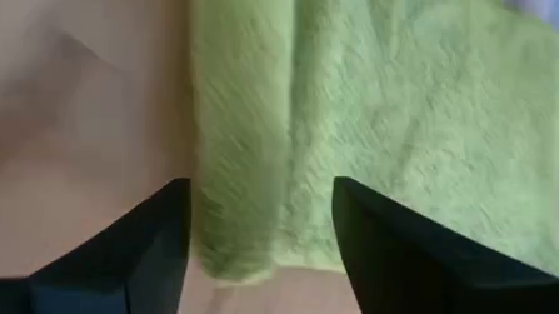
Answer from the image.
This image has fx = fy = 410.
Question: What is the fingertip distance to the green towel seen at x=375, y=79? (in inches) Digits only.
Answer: 3.4

